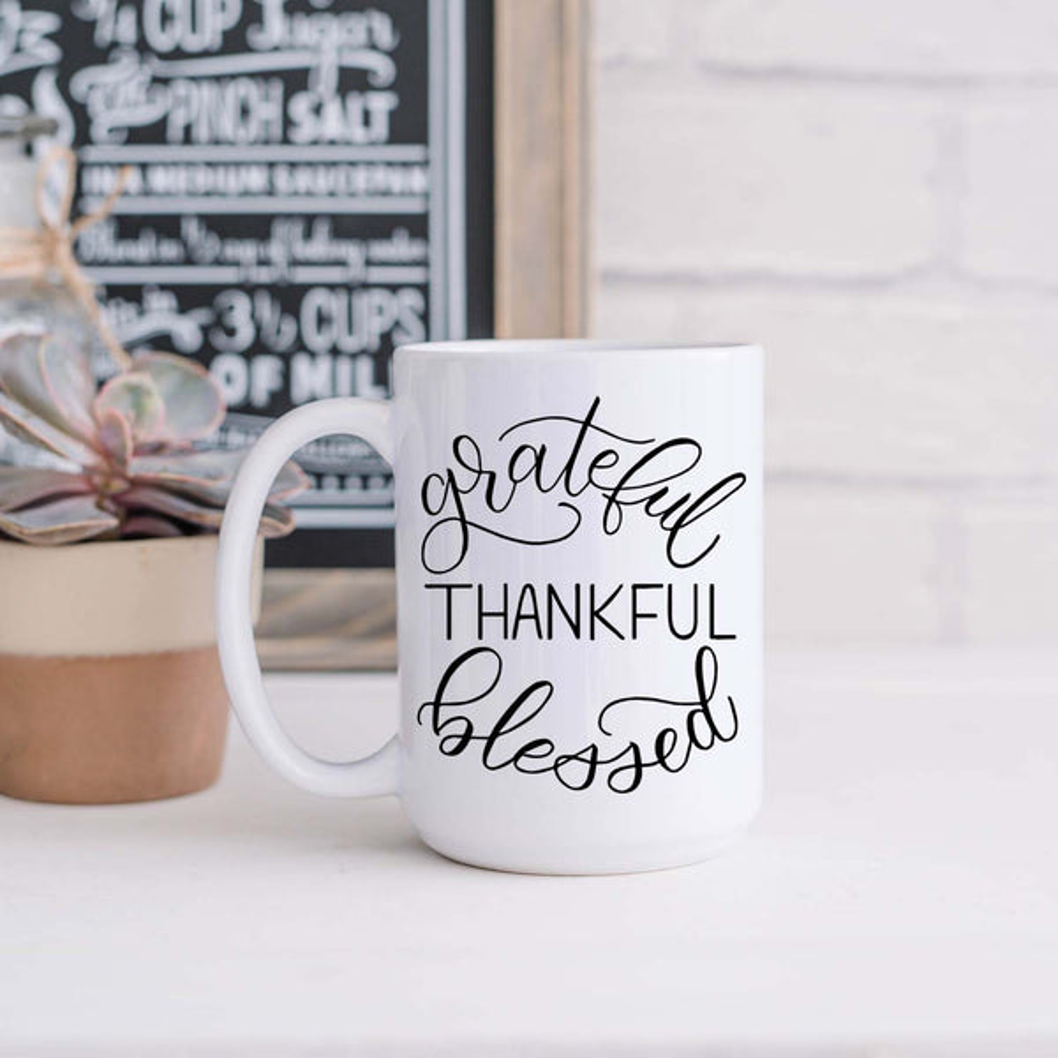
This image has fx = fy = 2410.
(1) What does the mug handle at (238, 598) measure lengthwise? (Unit: cm) A rough figure will do.
Solution: 9 cm
(2) The mug rim at (570, 346) — how long is it? (Unit: cm) A rough figure will do.
Solution: 9 cm
(3) Can you measure the mug handle at (238, 598) to the pink succulent leaf at (208, 475)? (Unit: cm) A rough figure will do.
Solution: 6 cm
(4) What is the longest measurement of the pink succulent leaf at (208, 475)? (Unit: cm) A rough figure will do.
Solution: 5 cm
(5) Please report the distance between the lens and the pink succulent leaf at (208, 475). (Unit: cm) A rough figure will do.
Solution: 61 cm
(6) How far off is the mug rim at (570, 346) from the white ceramic mug at (551, 600)? (Unit: cm) A rough figure will do.
Solution: 8 cm
